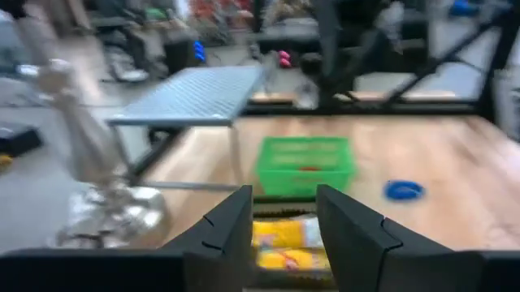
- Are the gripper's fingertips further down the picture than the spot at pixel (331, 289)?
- No.
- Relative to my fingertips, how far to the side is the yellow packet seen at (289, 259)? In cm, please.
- About 1.9 cm right, I think.
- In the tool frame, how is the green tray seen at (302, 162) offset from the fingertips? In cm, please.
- The gripper should go 6.5 cm right, 13.9 cm down and 36.2 cm forward.
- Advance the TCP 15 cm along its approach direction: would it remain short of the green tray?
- Yes
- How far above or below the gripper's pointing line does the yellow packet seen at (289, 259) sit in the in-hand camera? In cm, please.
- A correction of 15.6 cm down.
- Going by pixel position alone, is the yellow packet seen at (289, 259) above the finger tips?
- No.
